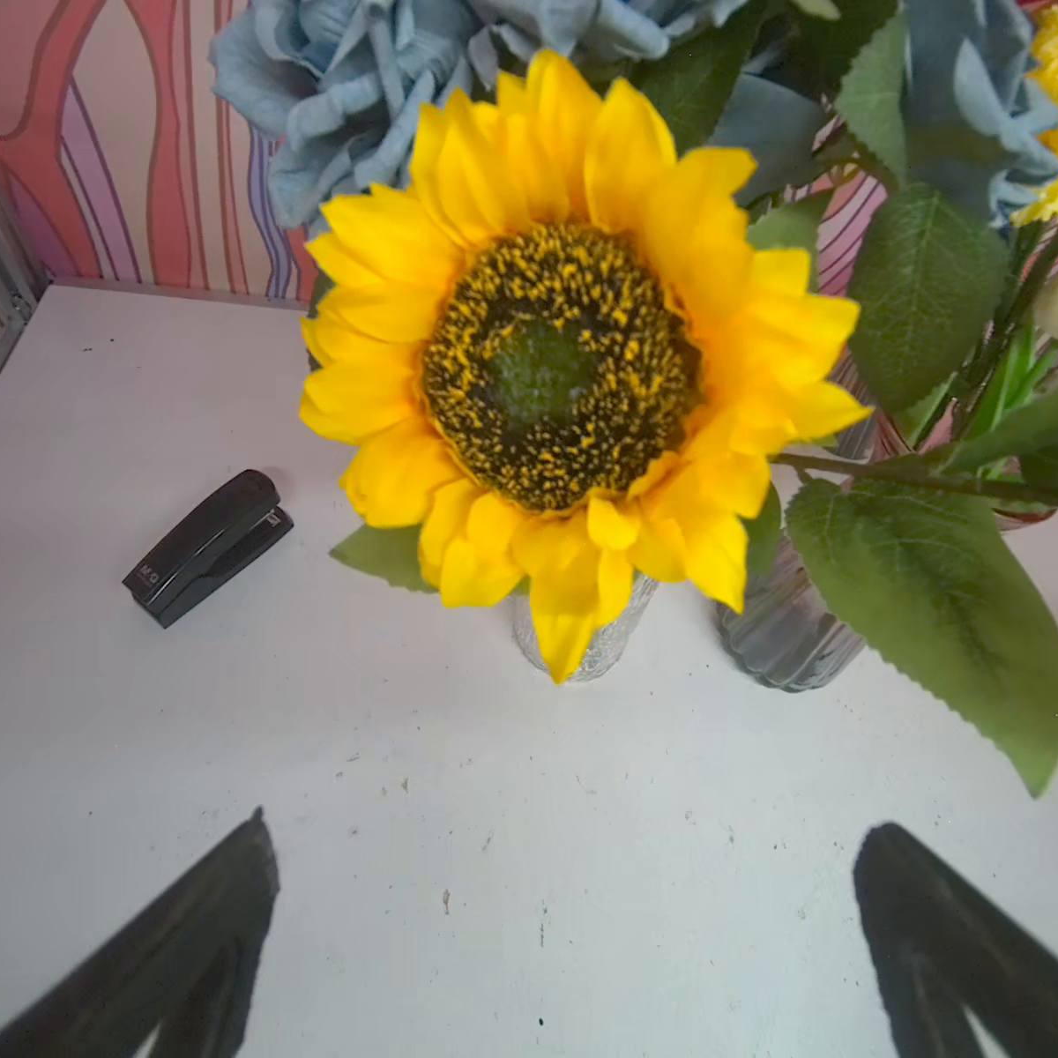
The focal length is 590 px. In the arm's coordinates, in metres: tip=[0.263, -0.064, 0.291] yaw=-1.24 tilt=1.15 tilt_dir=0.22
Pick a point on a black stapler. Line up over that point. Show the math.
Black stapler: at (237, 519)
Spot straight below the gripper: (434, 967)
Gap right in the image ≈ -0.157 m
Gap up in the image ≈ 0.217 m
Image right, in the arm's axes = (cos(yaw), sin(yaw)) = (cos(-1.24), sin(-1.24)) = (0.325, -0.946)
Image up, in the arm's axes = (-sin(yaw), cos(yaw)) = (0.946, 0.325)
Move = gap right × image right + gap up × image up = -0.157 × (0.325, -0.946) + 0.217 × (0.946, 0.325) = (0.154, 0.219) m
Target = tip + move = (0.263, -0.064) + (0.154, 0.219) = (0.417, 0.155) m
Length of the move = √(0.154² + 0.219²) = 0.268 m
Lined up to begin with (within 0.02 m)? 0.268 ≥ 0.02, so no
